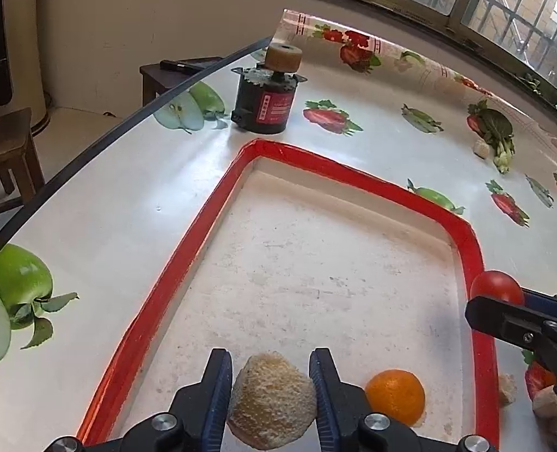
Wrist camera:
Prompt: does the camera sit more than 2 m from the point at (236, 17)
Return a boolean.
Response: False

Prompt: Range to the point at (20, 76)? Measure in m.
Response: 1.205

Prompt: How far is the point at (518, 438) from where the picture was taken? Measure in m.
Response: 0.160

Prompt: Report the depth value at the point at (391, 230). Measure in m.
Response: 0.271

